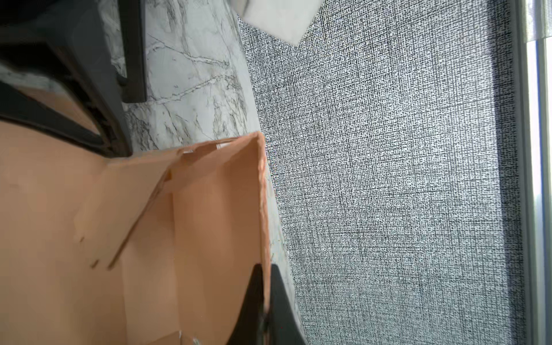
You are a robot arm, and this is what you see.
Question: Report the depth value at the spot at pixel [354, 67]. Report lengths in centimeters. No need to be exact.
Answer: Somewhere near 42 cm.

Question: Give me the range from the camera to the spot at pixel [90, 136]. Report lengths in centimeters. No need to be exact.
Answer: About 10 cm.

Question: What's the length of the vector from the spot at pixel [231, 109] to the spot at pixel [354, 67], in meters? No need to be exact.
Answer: It comes to 0.28 m.

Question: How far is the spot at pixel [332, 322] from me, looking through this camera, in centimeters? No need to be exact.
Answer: Its depth is about 54 cm.

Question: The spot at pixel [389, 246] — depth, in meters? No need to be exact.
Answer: I'd estimate 0.46 m.

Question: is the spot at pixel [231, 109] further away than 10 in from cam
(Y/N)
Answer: Y

